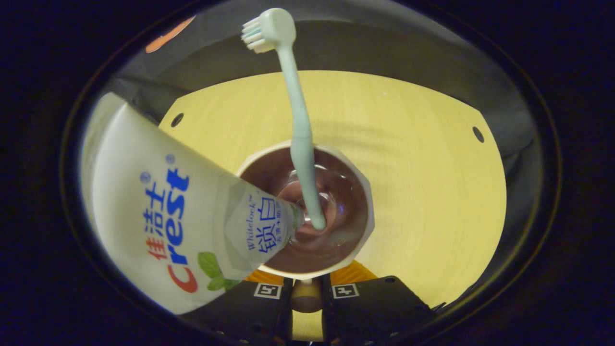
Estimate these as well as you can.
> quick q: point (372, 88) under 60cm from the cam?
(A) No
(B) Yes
(B)
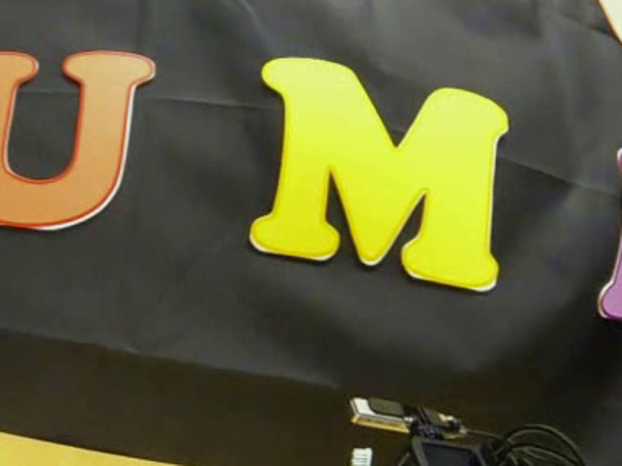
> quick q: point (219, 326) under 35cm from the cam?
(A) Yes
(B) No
(B)
